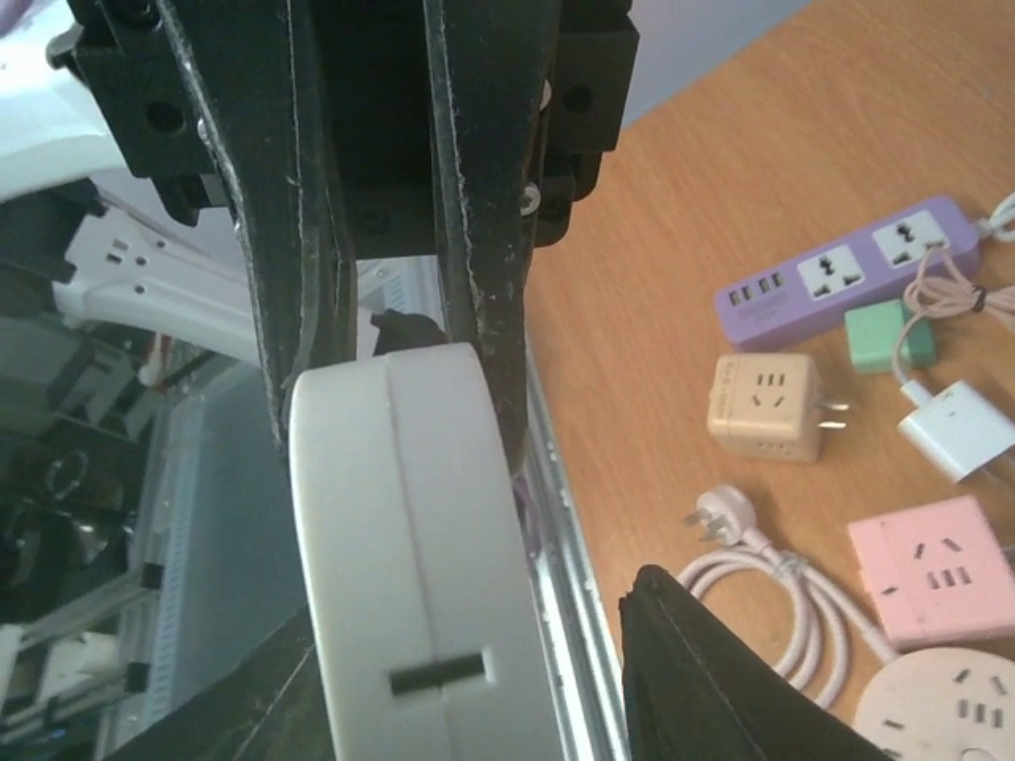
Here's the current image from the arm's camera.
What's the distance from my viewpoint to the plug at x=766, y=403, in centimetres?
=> About 37.6 cm
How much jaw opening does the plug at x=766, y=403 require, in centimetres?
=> About 6.6 cm
